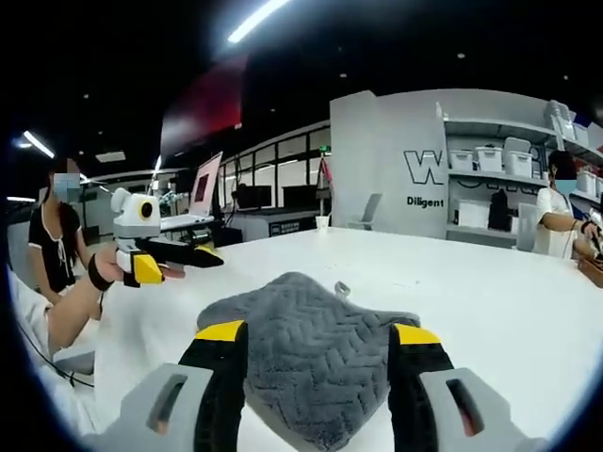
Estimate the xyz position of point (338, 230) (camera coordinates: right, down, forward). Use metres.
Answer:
(0.150, -0.029, 1.140)

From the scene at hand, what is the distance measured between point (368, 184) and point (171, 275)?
2.63 meters

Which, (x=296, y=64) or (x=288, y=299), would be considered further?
(x=296, y=64)

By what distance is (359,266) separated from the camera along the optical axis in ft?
1.76

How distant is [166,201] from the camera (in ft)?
12.03

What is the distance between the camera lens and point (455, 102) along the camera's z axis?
167.1cm

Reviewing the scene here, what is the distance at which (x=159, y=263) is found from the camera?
24.0cm

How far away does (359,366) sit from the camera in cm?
13.2

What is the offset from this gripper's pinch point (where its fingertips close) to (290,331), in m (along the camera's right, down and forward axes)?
(-0.033, 0.038, 0.049)

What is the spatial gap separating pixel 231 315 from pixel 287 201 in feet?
12.90

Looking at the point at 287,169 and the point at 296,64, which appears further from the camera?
the point at 287,169

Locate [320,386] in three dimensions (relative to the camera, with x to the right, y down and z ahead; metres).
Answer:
(0.006, 0.111, 0.116)

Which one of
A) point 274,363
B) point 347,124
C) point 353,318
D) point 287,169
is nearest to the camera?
point 274,363

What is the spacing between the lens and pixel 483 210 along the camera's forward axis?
59.79 inches

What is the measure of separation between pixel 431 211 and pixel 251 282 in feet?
8.24

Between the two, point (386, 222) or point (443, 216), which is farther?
point (386, 222)

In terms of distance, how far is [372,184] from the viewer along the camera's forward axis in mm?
2537

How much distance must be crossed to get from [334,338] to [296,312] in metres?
0.06

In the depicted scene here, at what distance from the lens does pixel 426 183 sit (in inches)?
87.62

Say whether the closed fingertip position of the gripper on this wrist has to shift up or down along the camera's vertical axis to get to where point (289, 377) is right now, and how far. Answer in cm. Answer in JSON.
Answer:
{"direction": "down", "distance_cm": 5.6}

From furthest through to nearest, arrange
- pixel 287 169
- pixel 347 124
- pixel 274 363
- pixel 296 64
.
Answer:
pixel 287 169 > pixel 347 124 > pixel 296 64 > pixel 274 363

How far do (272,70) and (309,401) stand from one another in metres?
2.91

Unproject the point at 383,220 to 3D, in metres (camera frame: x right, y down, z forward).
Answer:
(1.009, -0.205, 2.701)

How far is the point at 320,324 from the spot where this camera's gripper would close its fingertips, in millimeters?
81

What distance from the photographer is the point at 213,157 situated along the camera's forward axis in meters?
0.68

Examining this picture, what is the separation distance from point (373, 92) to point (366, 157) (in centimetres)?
110.1

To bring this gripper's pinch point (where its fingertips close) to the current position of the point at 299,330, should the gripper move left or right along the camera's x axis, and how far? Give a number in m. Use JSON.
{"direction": "left", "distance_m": 0.025}
